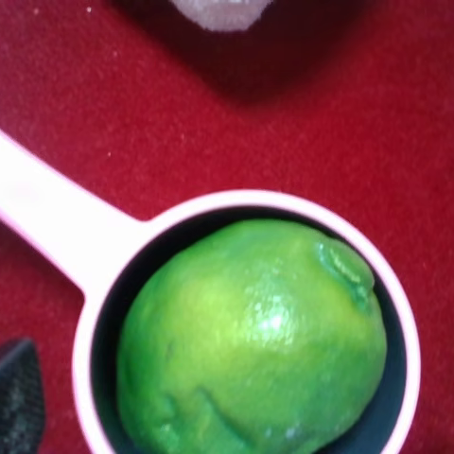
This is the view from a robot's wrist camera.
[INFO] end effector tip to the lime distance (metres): 0.013
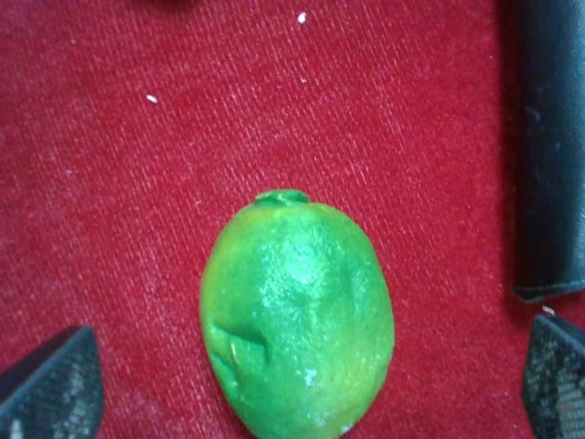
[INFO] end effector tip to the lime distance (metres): 0.035
